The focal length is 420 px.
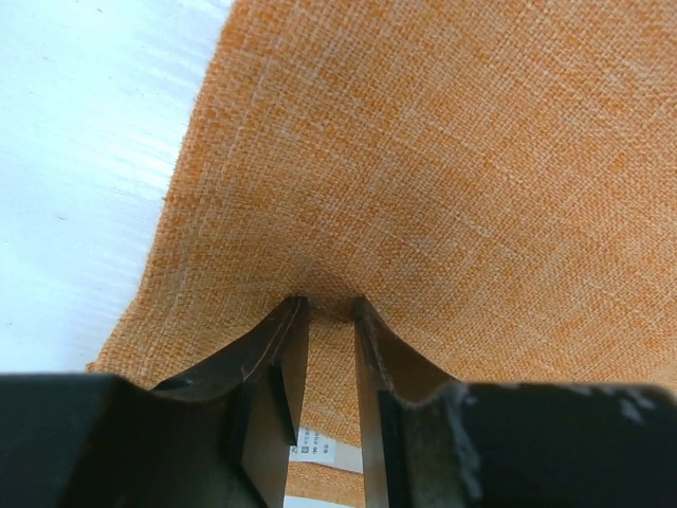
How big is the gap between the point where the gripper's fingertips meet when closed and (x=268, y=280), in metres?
0.02

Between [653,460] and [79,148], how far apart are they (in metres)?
0.15

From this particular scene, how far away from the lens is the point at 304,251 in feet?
0.45

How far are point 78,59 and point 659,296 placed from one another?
0.20 meters

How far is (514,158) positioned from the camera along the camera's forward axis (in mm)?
127

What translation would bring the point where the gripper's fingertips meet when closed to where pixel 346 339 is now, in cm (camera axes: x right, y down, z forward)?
(0.7, 1.3, 0.4)

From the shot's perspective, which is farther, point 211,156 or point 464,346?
point 464,346

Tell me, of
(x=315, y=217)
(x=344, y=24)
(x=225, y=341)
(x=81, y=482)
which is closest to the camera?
(x=81, y=482)

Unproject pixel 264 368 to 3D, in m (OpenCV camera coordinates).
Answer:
(-0.015, 0.022, 0.083)

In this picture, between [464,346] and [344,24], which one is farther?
[464,346]

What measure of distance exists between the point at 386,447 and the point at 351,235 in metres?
0.09

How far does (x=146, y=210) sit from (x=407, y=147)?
0.280 ft

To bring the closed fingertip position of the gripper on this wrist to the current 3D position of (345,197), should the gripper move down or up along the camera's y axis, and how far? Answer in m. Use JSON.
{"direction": "up", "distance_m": 0.035}

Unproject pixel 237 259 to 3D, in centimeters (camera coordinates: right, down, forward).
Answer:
(-3.4, 0.0, 13.8)

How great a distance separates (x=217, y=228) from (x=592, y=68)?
0.12 metres

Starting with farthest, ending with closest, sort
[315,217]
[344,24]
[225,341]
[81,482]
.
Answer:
[225,341] → [315,217] → [344,24] → [81,482]

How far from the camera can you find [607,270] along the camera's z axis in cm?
14.3

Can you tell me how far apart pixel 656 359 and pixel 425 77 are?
144mm

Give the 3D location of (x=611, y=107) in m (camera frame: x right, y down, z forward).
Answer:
(0.079, -0.044, 0.119)

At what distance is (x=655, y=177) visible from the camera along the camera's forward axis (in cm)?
12.8

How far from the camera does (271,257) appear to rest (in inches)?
5.43

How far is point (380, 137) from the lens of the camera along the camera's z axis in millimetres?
122

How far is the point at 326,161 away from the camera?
4.79 inches

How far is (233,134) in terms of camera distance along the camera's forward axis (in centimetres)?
11.8

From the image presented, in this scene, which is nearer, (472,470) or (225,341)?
(472,470)

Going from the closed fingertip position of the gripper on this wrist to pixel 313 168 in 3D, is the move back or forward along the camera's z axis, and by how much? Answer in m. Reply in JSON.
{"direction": "back", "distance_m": 0.027}

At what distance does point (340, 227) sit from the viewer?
5.18 inches
